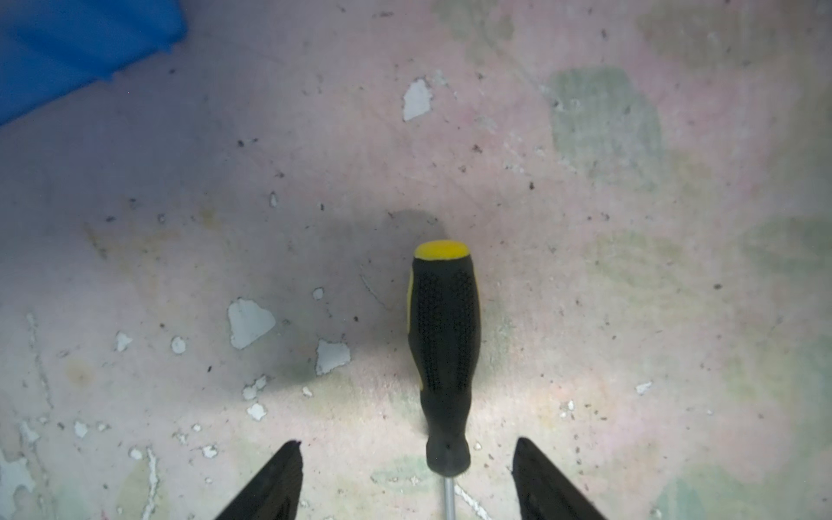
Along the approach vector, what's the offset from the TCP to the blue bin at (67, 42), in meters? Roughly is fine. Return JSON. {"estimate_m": 0.03}
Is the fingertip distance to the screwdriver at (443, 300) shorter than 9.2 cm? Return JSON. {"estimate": true}
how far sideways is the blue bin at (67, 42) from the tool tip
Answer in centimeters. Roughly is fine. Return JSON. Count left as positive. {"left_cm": 9}
